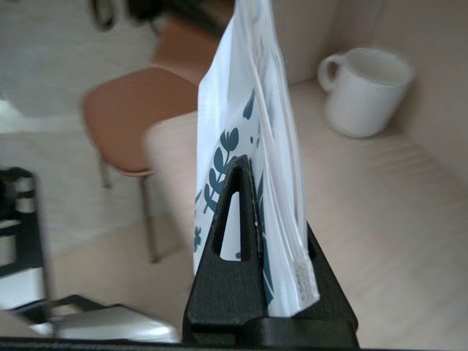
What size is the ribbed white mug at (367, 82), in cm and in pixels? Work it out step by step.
Physical span: about 12.0 cm
Endpoints: (360, 48), (378, 132)
Apparent span = sqrt((378 - 360)^2 + (132 - 48)^2) = 86 px
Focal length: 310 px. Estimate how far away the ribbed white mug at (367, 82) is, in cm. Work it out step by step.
Depth = focal length * physical span / apparent span = 310 * 12.0 / 86 = 43.3 cm
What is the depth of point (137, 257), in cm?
112.4
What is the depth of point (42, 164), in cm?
140.1
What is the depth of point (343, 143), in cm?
45.2
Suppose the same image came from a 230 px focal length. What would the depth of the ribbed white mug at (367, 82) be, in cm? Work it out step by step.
Depth = focal length * physical span / apparent span = 230 * 12.0 / 86 = 32.1 cm
